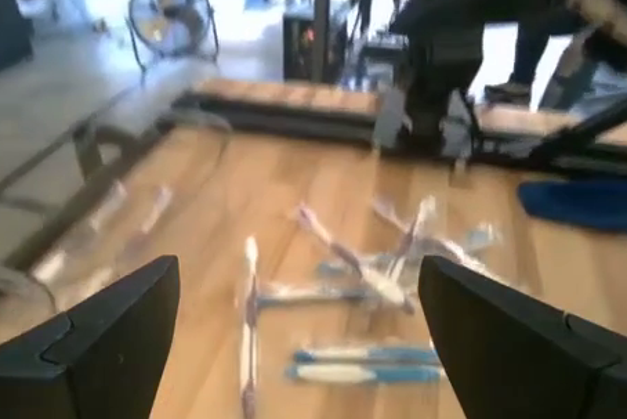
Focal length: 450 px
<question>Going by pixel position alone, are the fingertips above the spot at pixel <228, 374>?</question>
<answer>Yes.</answer>
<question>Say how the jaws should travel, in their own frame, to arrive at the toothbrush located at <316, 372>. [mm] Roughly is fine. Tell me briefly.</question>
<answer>Estimate: 29 mm to the right, 194 mm down and 185 mm forward.</answer>
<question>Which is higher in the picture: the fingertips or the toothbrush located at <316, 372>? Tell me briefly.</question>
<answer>In the picture, the fingertips appear higher than the toothbrush located at <316, 372>.</answer>
